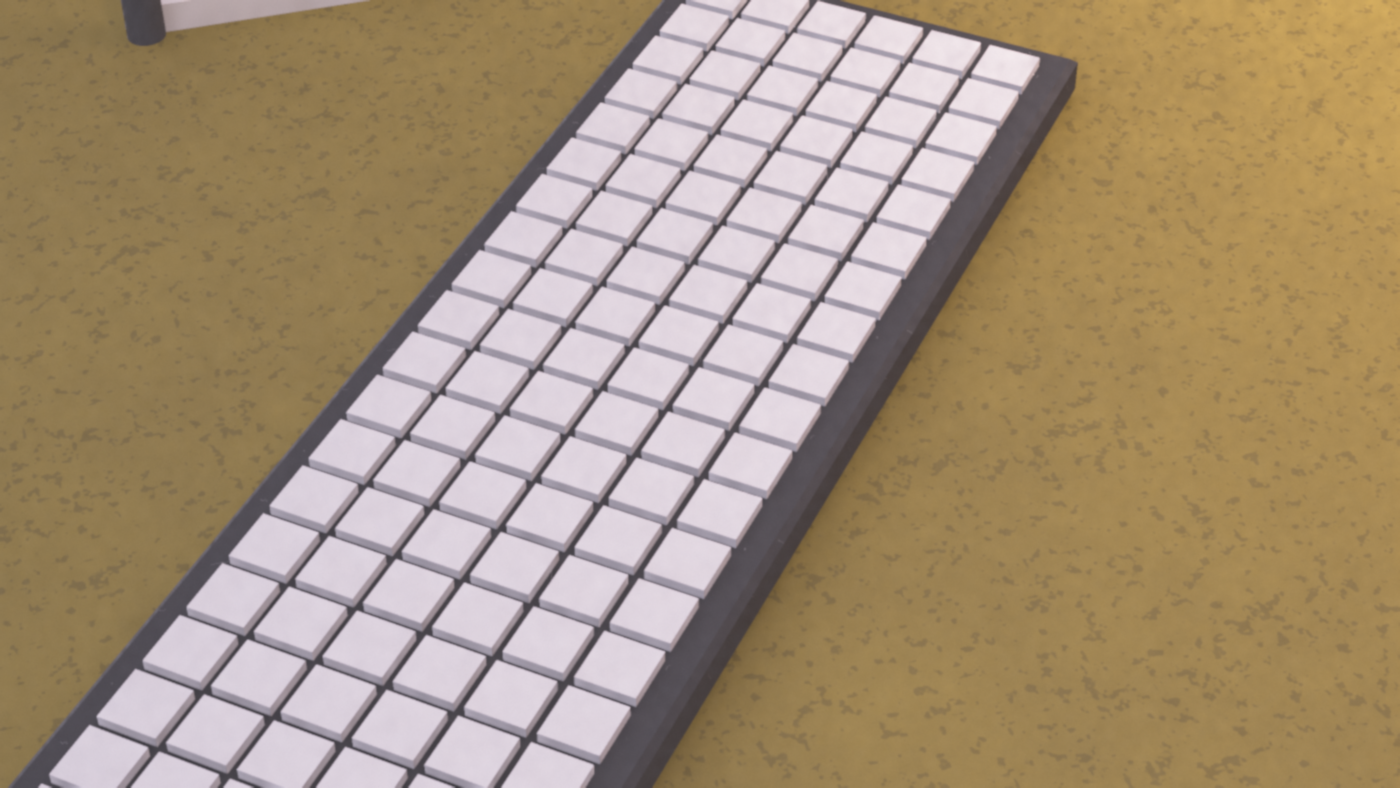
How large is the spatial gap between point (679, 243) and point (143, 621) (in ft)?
0.605

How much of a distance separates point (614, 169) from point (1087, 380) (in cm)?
15.2

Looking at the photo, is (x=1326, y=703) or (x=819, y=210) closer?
(x=1326, y=703)

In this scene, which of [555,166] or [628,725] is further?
[555,166]

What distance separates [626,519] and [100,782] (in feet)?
0.473

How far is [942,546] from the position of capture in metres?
0.685

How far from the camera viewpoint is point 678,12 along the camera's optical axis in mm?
832

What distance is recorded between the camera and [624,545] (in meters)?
0.661

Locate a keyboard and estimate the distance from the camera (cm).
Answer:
(588, 423), 69.4 cm

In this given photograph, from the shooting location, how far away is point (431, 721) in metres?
0.620

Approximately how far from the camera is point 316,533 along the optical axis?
0.665m

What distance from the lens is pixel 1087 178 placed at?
0.797 metres

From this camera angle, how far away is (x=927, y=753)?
634 mm

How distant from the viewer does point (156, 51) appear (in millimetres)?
846

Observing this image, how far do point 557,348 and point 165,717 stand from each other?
15.5 cm

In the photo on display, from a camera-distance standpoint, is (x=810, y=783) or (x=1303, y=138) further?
(x=1303, y=138)

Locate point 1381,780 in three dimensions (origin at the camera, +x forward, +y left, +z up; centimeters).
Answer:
(62.8, -16.0, -9.1)

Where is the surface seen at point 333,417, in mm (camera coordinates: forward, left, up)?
(700, 96, -6)
